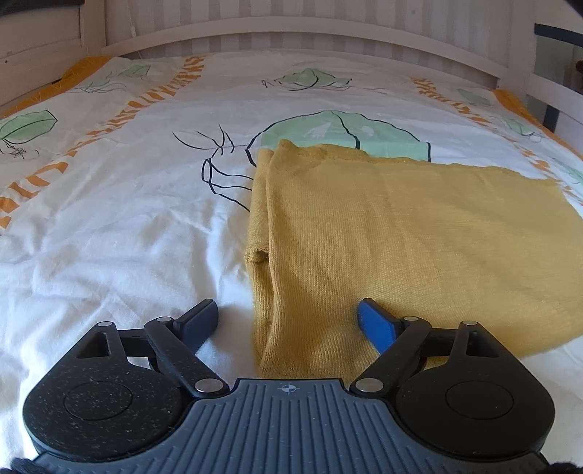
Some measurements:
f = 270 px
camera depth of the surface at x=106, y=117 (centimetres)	44.6
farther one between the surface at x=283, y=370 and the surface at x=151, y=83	surface at x=151, y=83
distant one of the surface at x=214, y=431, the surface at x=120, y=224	surface at x=120, y=224
